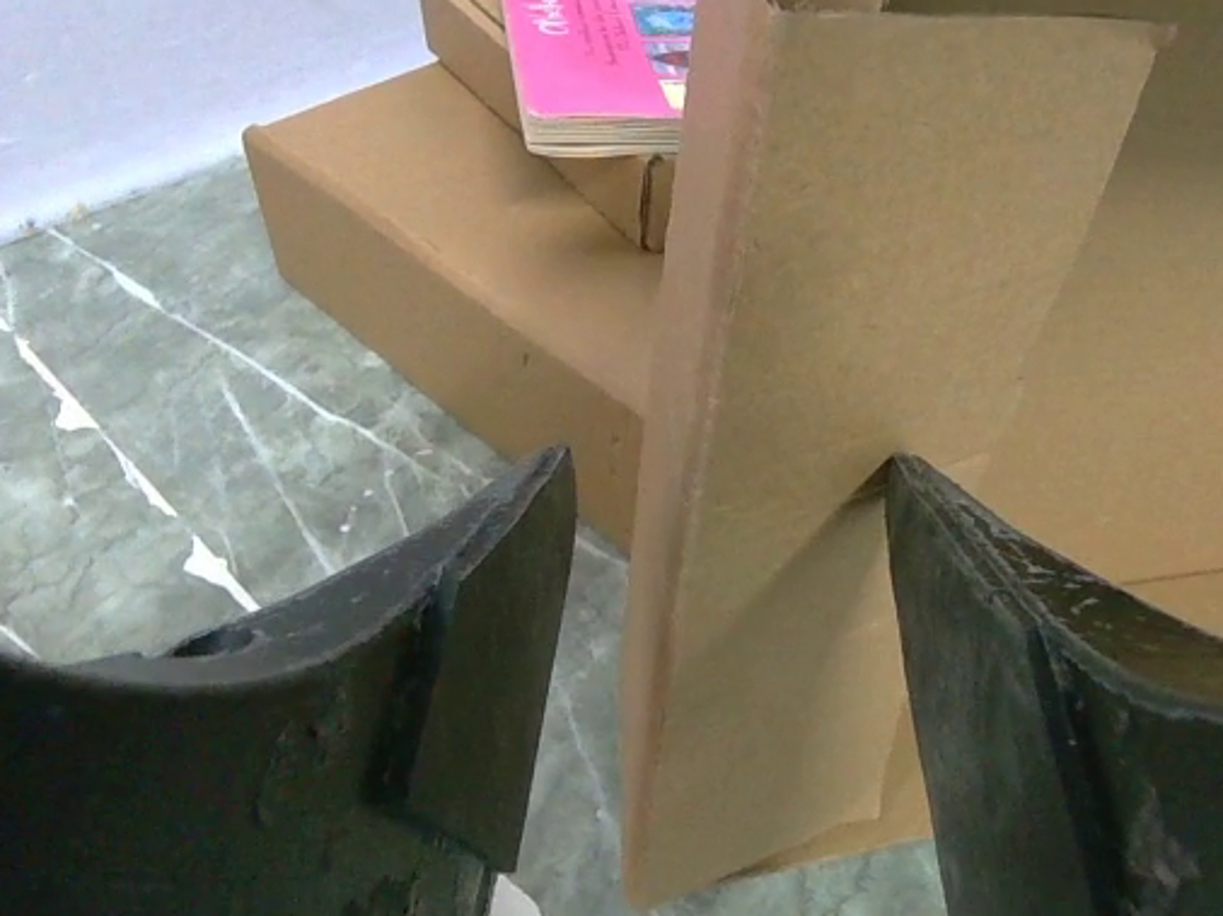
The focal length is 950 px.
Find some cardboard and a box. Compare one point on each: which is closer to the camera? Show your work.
Cardboard: at (421, 230), depth ≈ 26.9 cm
Box: at (1098, 182), depth ≈ 12.6 cm
Comparison: 12.6 < 26.9
Closer: box
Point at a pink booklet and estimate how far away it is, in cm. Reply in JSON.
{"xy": [600, 13], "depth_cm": 29.4}
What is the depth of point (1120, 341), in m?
0.199
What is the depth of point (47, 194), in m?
0.350
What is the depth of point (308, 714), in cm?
6.1
